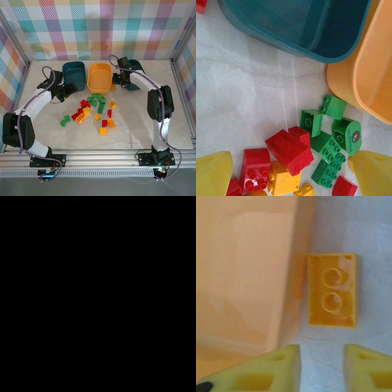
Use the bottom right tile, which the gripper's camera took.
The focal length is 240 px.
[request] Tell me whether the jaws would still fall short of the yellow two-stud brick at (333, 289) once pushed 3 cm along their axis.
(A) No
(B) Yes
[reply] (B)
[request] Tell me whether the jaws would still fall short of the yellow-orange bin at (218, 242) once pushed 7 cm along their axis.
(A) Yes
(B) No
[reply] (A)
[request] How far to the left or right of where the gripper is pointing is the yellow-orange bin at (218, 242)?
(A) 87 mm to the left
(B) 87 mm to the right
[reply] (A)
